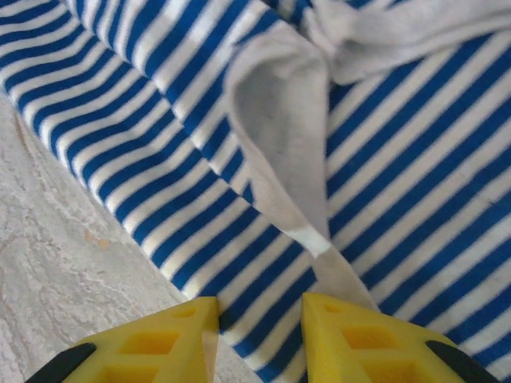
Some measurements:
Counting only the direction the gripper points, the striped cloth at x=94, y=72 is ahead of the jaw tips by 61 mm.
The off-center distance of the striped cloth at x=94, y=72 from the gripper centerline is 65 mm left.
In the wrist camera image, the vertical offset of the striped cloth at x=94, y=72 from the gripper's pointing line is 63 mm up.
